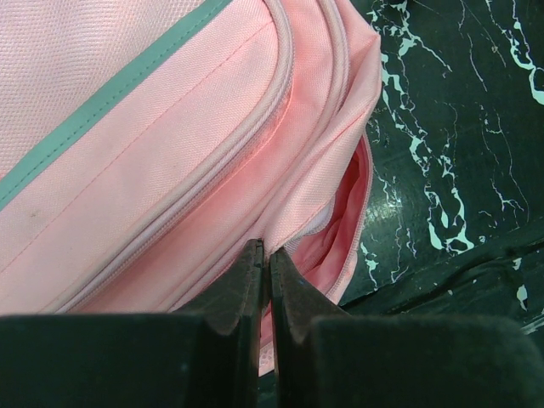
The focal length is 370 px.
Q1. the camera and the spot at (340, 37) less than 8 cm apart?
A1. no

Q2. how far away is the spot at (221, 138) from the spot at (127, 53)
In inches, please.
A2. 2.0 in

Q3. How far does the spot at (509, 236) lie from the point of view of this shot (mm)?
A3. 341 mm

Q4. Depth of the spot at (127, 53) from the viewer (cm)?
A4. 14.1 cm

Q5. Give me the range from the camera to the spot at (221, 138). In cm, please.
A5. 13.8 cm

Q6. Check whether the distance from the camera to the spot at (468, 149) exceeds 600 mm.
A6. no

